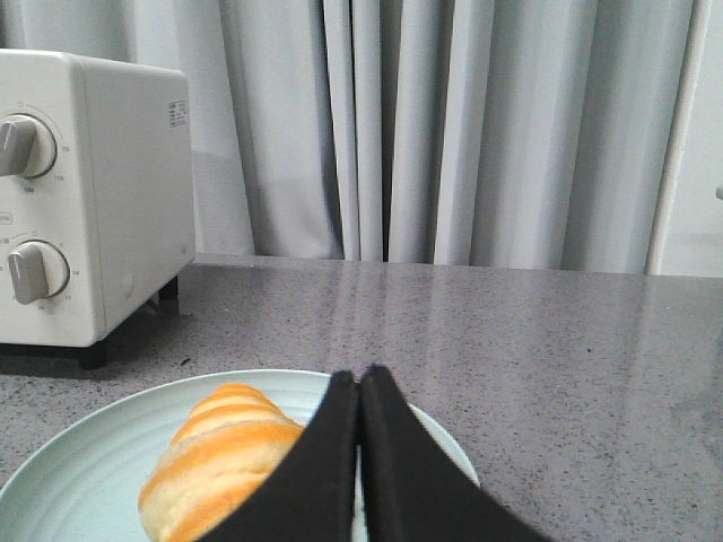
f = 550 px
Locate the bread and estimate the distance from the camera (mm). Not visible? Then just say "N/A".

(x=219, y=457), 226 millimetres

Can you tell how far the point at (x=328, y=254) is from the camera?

712 millimetres

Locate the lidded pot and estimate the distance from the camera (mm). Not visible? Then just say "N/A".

N/A

